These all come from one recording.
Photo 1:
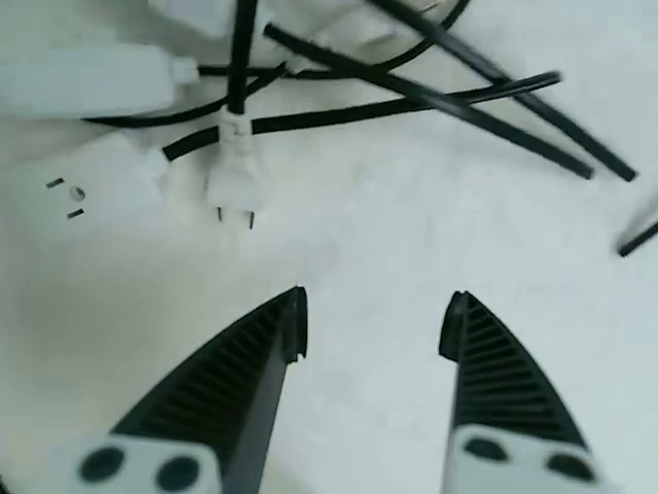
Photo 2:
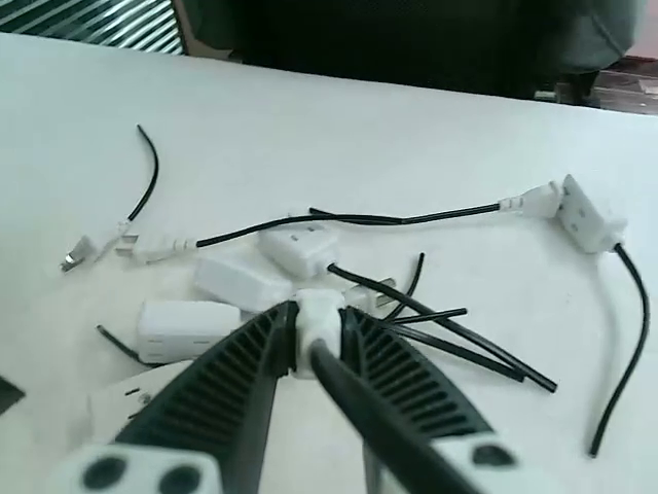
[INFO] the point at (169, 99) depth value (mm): 439
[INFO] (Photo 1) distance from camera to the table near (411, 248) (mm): 188
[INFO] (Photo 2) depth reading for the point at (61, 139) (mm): 393
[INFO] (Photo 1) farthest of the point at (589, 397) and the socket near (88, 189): point at (589, 397)
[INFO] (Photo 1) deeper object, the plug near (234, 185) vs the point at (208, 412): plug near (234, 185)
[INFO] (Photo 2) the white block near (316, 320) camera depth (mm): 122
